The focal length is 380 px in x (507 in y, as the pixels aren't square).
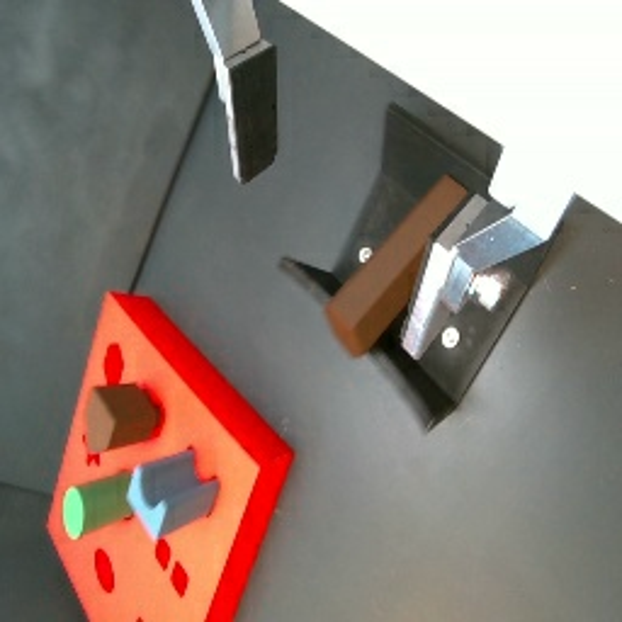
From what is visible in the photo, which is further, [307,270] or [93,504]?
[93,504]

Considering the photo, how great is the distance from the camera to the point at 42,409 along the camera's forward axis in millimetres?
466

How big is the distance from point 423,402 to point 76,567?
39.8 cm

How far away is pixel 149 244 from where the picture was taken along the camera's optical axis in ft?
1.425

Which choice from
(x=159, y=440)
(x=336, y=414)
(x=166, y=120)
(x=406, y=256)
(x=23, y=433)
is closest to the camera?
(x=406, y=256)

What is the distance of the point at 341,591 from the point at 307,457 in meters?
0.080

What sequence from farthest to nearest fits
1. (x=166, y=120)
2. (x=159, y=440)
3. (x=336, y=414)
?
1. (x=166, y=120)
2. (x=159, y=440)
3. (x=336, y=414)

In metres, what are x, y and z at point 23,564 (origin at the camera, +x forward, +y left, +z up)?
(0.444, 0.330, -0.222)

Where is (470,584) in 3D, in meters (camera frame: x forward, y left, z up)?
(0.248, -0.109, -0.134)

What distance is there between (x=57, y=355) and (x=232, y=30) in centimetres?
44.4

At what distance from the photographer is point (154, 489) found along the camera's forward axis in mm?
278

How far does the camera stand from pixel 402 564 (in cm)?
27.1

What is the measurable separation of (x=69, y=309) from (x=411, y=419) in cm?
38.9

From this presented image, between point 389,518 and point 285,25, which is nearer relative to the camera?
point 389,518

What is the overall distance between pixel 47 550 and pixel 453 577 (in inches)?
18.78

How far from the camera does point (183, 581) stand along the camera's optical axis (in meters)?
0.330

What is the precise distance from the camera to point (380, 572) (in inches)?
10.99

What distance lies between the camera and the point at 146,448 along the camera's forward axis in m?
0.347

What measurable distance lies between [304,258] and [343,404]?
9.7 cm

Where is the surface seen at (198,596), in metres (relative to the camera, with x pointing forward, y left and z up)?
(0.306, 0.086, -0.172)

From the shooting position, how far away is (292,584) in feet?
1.040

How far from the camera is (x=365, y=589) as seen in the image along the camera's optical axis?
0.933 ft

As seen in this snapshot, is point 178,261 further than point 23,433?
No
